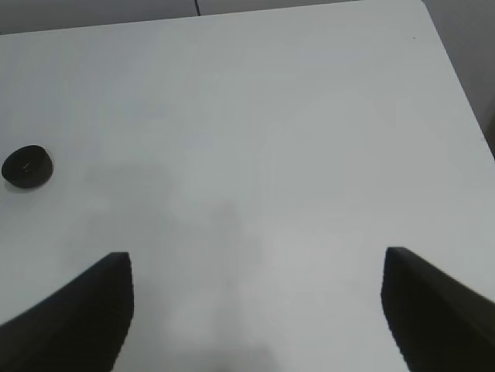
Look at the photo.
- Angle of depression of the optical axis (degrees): 58
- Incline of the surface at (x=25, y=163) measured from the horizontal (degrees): 4
